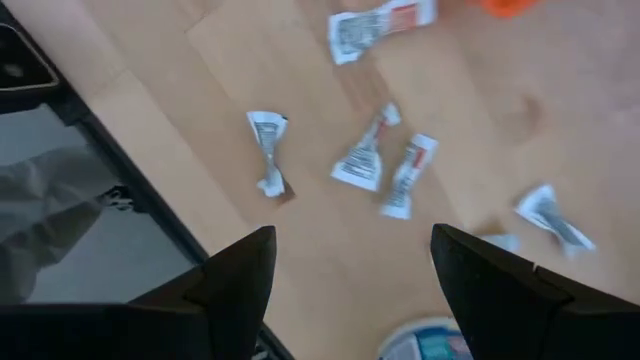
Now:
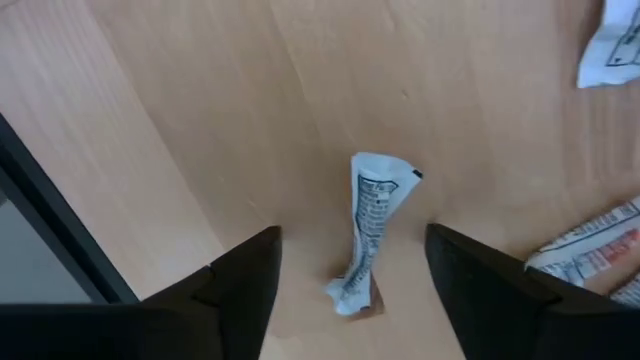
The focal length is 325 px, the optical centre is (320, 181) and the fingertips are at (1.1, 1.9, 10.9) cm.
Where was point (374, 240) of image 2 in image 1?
[269, 150]
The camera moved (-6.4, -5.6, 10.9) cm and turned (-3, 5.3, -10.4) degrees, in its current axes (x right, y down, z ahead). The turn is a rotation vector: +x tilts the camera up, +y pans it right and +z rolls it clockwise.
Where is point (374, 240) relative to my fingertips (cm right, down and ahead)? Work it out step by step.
In image 1: (269, 150)
Lens distortion: small
Corrected for the turn = (269, 150) rotated by (3, -5.3, 10.4) degrees = (246, 120)
Disparity in x = 246 - 374 = -128 px
Pixels from centre = 246 - 320 = -74 px
Depth = (focal length × move right - pixels from centre × move ahead) / disparity = (325 × (-6.4) - (-74) × 10.9) / (-128) = (-2080 - (-806.6)) / (-128) = -1273.4 / (-128) = 9.9 cm
Right of the camera = (x - centre x) × depth / focal length = (374 - 320) × 9.9 / 325 = 1.6 cm
Down from the camera = (y - centre y) × depth / focal length = (240 - 181) × 9.9 / 325 = 1.8 cm
From the fingertips = (right, down, depth) - fingertips = (1.6, 1.8, 9.9) - (1.1, 1.9, 10.9) = (0.5, -0.1, -1.0) cm
Between the fingers? yes
